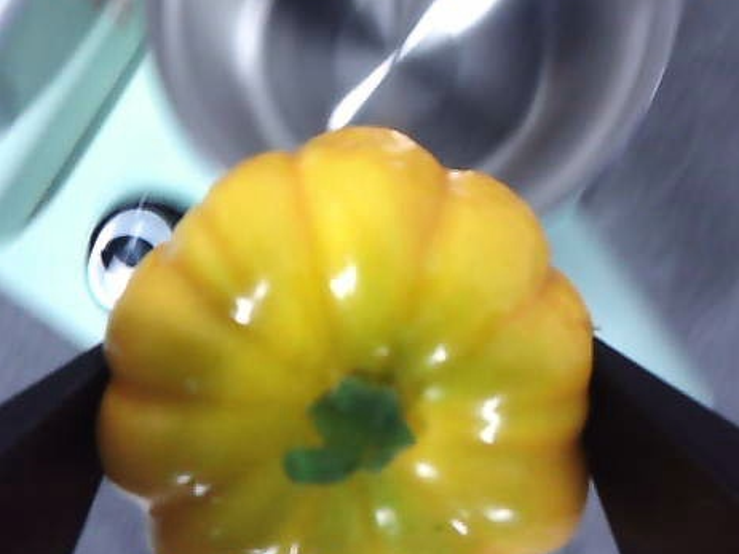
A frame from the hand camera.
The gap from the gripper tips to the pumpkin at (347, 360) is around 2.9 cm.
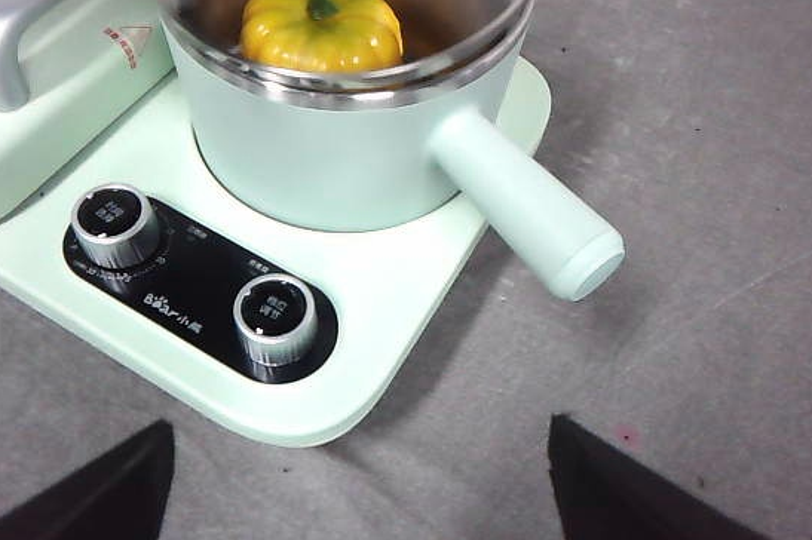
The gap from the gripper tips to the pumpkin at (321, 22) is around 24.1 cm.
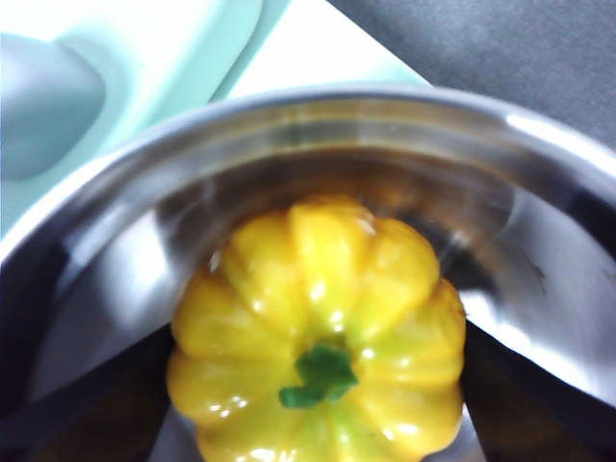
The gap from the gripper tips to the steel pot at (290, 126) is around 5.8 cm.
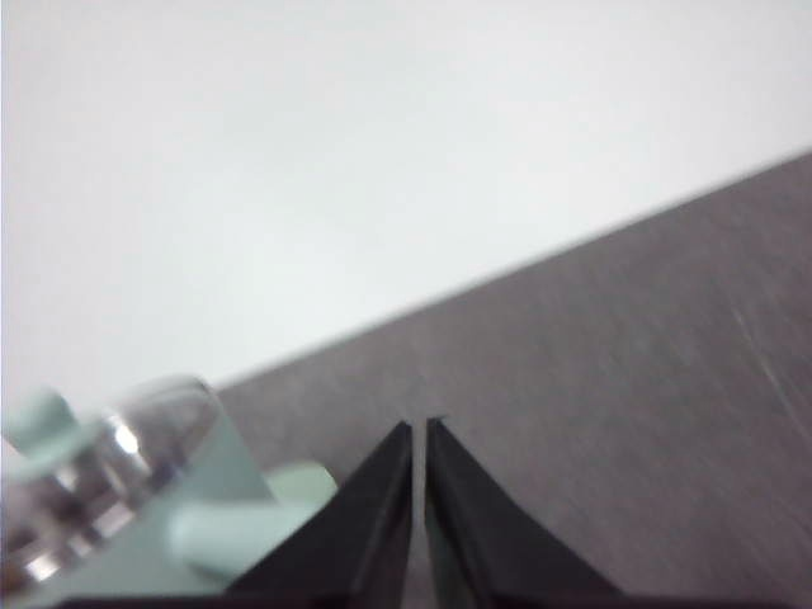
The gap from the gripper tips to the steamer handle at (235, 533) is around 15.6 cm.
